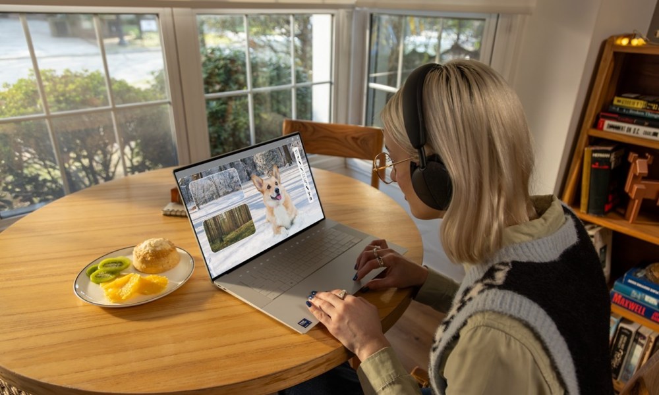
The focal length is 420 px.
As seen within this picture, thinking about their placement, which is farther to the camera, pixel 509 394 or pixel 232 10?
pixel 232 10

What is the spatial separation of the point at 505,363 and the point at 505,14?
165 cm

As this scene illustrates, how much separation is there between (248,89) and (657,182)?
1.81 m

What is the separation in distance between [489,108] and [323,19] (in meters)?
1.85

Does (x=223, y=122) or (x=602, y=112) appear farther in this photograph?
(x=223, y=122)

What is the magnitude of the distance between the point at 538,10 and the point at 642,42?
39 cm

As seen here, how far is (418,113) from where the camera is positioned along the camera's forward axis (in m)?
0.73

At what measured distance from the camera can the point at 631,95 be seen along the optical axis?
1.58 meters

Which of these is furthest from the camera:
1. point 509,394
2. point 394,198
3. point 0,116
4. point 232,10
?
point 394,198

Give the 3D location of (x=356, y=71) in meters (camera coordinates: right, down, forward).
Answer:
(0.16, -0.72, 2.44)

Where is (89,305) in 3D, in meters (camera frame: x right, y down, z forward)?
(-0.50, 0.23, 0.89)

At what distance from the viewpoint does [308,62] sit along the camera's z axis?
7.85 ft

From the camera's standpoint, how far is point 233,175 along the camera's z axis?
1000 millimetres

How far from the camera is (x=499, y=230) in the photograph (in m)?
0.69

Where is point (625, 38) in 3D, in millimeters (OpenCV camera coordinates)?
(1054, -568, 1515)

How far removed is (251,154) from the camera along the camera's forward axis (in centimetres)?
105

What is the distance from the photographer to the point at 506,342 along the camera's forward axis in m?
0.60

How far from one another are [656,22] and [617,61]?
0.28 meters

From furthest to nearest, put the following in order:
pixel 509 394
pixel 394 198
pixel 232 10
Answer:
pixel 394 198, pixel 232 10, pixel 509 394

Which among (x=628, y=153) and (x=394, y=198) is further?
(x=394, y=198)

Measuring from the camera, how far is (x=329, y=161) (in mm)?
2590

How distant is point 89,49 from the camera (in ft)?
5.53

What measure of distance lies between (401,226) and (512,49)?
1.08m
